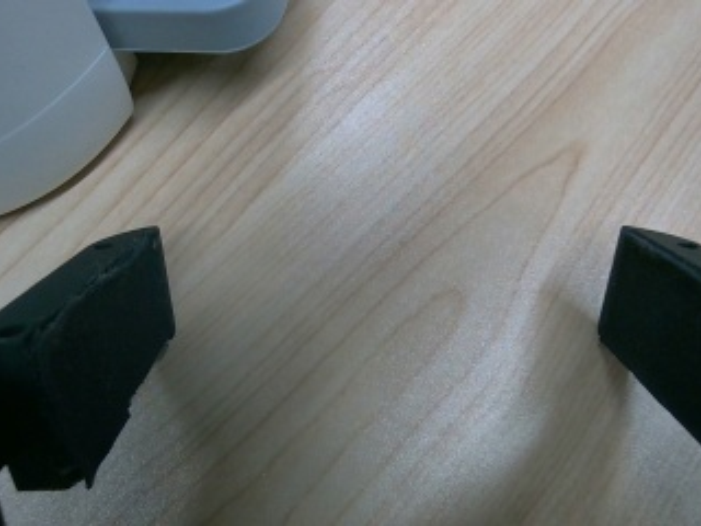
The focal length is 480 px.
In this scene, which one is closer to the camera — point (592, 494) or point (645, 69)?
point (592, 494)

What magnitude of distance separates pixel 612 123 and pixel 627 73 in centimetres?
1.9

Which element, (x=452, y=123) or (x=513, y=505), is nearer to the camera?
(x=513, y=505)

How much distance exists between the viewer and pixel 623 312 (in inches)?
3.31

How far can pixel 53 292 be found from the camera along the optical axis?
66 millimetres

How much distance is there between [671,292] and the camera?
0.07 m

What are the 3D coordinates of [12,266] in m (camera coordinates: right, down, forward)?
(-0.076, 0.001, 0.106)

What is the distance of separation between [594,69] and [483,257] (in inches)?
2.63

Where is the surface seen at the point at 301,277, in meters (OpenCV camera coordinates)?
(-0.011, 0.003, 0.105)

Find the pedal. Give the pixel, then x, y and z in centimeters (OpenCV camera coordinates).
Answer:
(185,25), at (-3.3, -4.8, 9.5)

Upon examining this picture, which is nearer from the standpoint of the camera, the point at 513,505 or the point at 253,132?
the point at 513,505

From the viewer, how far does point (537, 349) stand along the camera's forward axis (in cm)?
9.9

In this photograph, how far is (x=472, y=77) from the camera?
12.7cm

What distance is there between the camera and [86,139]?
106mm

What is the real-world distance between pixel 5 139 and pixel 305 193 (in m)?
0.06

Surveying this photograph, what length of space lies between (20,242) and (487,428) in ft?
0.36

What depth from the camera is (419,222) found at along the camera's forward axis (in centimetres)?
11.0

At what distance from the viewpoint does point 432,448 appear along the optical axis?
0.300 feet
